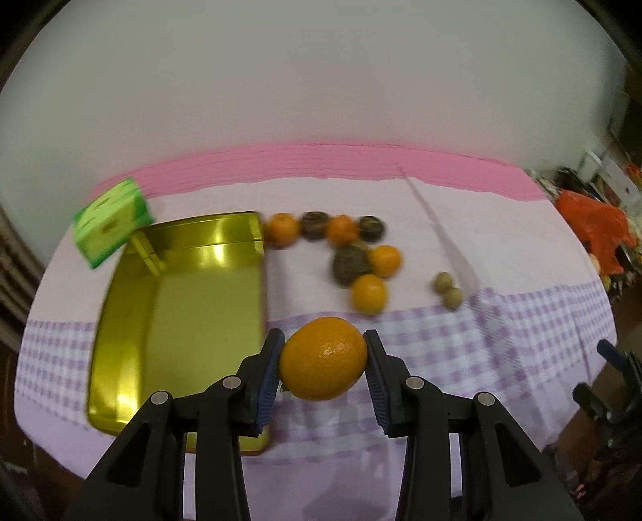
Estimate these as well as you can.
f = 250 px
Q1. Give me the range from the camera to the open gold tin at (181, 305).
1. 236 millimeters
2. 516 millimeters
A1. 1

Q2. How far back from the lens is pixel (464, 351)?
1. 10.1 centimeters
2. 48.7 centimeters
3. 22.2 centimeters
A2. 3

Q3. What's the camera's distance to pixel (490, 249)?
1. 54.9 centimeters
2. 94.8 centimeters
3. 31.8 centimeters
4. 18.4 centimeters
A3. 3

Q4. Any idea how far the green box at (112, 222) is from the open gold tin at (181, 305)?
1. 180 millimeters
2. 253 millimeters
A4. 1

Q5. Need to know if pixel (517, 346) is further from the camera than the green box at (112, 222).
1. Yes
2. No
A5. 2

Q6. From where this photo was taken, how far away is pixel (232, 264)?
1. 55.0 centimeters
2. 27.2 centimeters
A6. 2

